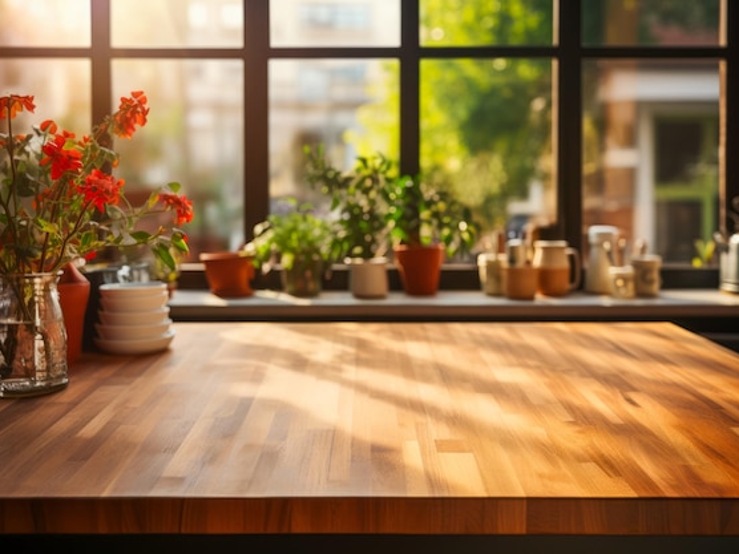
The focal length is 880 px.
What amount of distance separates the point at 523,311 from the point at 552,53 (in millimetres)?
1231

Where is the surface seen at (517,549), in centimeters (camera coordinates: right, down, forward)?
(22, 40, 131)

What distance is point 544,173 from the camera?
1205 cm

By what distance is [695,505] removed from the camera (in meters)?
0.97

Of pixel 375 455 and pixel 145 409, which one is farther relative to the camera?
pixel 145 409

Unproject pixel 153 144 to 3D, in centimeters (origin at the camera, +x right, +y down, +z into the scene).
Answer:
(-260, -160, 1063)

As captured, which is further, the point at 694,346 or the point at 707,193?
the point at 707,193

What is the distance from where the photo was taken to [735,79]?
3736 millimetres

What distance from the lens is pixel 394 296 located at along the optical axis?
348cm

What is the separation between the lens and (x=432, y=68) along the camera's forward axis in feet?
36.9

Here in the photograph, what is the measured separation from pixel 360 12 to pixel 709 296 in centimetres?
852

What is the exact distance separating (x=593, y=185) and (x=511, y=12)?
286 centimetres

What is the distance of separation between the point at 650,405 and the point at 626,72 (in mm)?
12322

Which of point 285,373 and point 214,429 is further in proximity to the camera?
point 285,373

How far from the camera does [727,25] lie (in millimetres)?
3744

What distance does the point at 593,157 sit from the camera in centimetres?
1239

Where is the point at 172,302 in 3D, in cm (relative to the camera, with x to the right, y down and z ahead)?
(-71, 9, 319)

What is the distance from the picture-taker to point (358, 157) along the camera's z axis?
3543 mm

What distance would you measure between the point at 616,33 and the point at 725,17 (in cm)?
926

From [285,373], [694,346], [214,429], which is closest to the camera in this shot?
[214,429]

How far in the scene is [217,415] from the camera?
137cm

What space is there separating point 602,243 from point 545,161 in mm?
8872

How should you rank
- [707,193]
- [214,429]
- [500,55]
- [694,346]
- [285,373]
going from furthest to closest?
[707,193], [500,55], [694,346], [285,373], [214,429]
